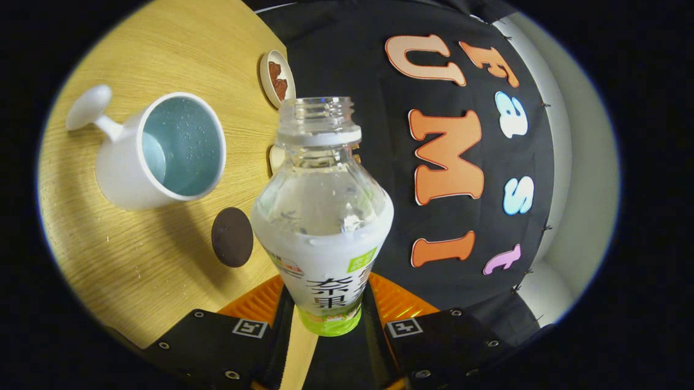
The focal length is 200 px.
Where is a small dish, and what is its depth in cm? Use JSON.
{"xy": [277, 78], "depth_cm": 50.1}
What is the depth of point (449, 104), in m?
0.572
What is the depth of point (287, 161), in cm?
7.7
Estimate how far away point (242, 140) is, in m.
0.357
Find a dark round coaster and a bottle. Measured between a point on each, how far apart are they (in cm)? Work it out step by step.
Dark round coaster: pixel (231, 236), depth ≈ 28.5 cm
Bottle: pixel (324, 218), depth ≈ 6.9 cm
Offset in the image plane ≈ 17.0 cm
Depth offset = 28.5 - 6.9 = 21.6 cm
Total distance = √(offset in the image plane² + depth offset²) = √(17.0² + 21.6²) = 27.5 cm
